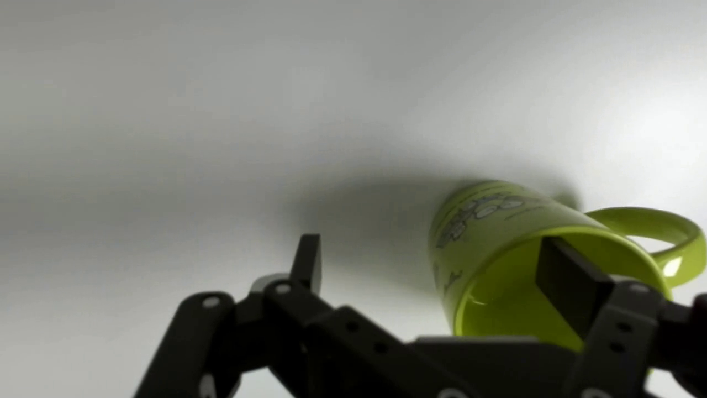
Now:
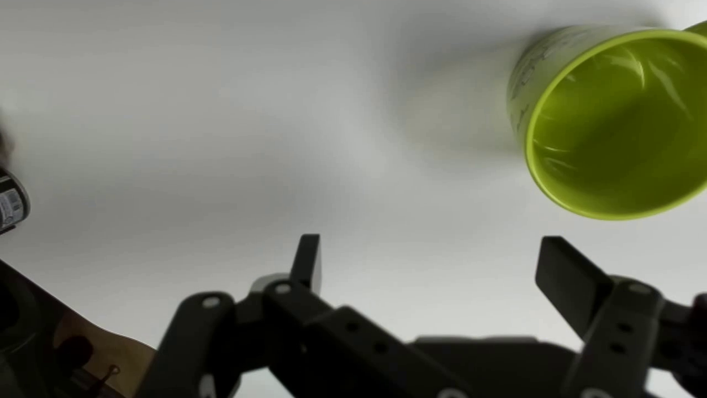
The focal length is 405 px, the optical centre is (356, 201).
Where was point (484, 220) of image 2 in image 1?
hidden
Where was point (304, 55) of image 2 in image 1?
[213, 146]
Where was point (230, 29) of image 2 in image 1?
[127, 97]
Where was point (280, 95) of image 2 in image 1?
[174, 184]
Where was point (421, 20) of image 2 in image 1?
[352, 141]
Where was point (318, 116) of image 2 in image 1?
[216, 216]
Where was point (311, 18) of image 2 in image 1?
[229, 110]
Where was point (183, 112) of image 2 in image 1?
[38, 178]
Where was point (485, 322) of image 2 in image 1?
out of view
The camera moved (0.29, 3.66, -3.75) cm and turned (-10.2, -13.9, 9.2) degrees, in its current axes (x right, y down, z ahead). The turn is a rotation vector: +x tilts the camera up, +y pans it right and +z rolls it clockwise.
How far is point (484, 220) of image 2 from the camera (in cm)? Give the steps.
Same point in image 1: hidden, so can't triangulate
Depth: about 31.8 cm
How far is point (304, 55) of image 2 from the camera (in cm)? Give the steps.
Same point in image 1: (213, 146)
Lens distortion: small
With the camera's turn undone = (213, 146) rotated by (10.2, 13.9, -9.2) degrees = (301, 91)
Disparity in y = 91 - 55 = 36 px
Pixels from centre = 91 - 201 = -110 px
Depth = (focal length * move down - pixels from centre * move ahead) / disparity = (405 * 3.66 - (-110) * (-3.75)) / 36 = (1482.3 - 412.5) / 36 = 1069.8 / 36 = 29.7 cm
